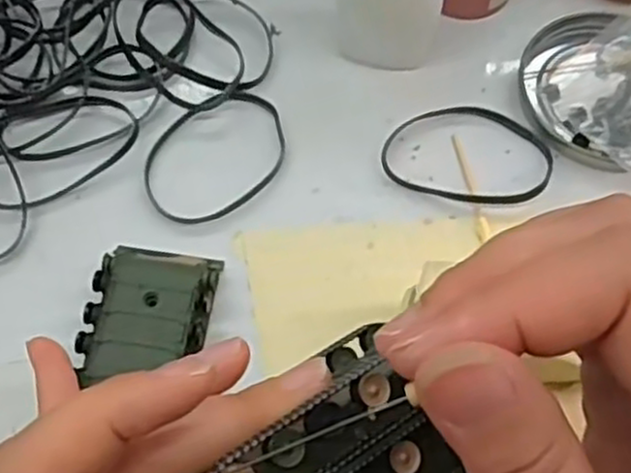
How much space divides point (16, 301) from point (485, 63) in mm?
227

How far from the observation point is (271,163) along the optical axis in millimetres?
323

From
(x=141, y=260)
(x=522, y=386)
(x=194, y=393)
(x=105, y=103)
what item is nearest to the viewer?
(x=522, y=386)

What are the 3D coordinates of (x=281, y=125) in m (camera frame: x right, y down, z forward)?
(-0.015, -0.047, 0.330)

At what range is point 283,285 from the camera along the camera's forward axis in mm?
300

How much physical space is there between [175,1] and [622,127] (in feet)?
0.67

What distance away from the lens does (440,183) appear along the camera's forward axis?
0.32 m

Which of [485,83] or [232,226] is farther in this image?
[485,83]

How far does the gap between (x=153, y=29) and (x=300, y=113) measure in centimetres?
8.5

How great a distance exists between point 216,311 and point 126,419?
141 millimetres

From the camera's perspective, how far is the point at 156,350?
0.894ft

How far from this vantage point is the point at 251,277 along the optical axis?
11.81 inches

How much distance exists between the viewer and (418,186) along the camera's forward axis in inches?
12.62

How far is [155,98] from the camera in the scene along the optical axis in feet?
1.08

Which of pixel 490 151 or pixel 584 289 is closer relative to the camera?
pixel 584 289

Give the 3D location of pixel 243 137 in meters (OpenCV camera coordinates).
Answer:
(-0.031, -0.042, 0.328)

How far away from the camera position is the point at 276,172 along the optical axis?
322 millimetres

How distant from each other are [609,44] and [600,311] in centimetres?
25.4

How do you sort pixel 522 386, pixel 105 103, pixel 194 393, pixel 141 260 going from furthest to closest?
pixel 105 103, pixel 141 260, pixel 194 393, pixel 522 386

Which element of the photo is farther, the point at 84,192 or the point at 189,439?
the point at 84,192

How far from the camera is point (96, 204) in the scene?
311 millimetres

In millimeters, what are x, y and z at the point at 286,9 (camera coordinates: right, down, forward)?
(-14, -107, 365)
